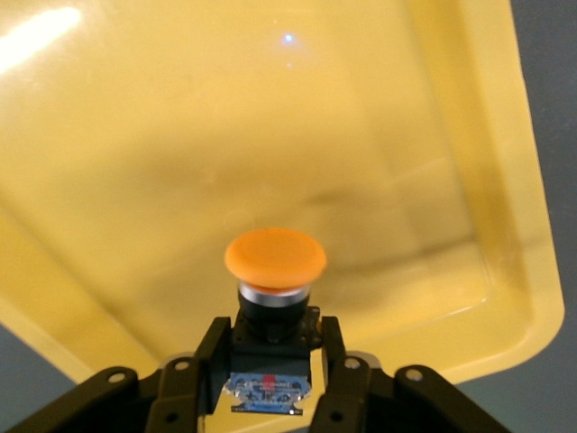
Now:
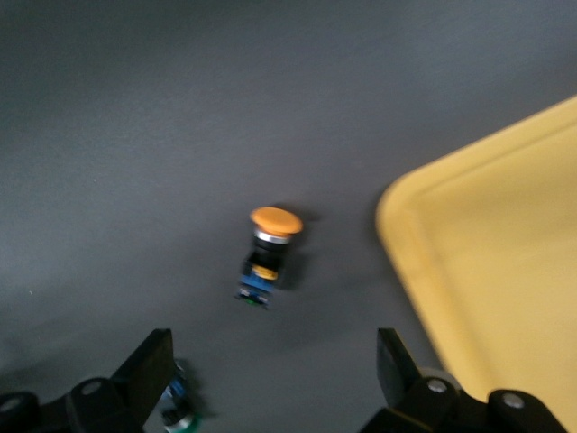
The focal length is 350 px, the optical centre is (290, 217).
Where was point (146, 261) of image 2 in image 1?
out of view
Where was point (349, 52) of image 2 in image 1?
out of view
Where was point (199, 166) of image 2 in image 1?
out of view
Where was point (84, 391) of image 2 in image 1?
on the gripper
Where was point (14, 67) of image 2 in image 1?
out of view
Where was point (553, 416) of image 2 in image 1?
on the gripper
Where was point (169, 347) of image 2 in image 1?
on the gripper
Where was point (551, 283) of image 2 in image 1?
[118, 155]
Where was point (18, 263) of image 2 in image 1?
out of view
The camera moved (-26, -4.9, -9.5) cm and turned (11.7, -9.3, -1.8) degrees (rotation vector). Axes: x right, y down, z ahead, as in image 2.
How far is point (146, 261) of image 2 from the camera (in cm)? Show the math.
Match in image 1: out of view, so can't triangulate
Depth: about 33.4 cm
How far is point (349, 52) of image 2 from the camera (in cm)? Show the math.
Match in image 1: out of view, so can't triangulate
Depth: about 25.1 cm
